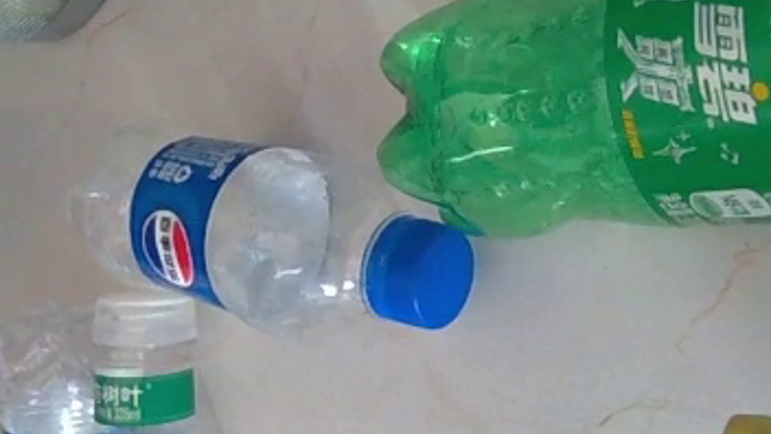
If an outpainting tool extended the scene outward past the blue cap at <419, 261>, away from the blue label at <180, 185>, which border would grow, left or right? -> right
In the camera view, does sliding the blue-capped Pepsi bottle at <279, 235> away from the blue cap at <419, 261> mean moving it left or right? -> left
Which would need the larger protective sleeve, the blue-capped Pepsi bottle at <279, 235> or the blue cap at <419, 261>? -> the blue-capped Pepsi bottle
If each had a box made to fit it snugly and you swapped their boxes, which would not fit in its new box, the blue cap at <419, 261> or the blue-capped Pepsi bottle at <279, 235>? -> the blue-capped Pepsi bottle
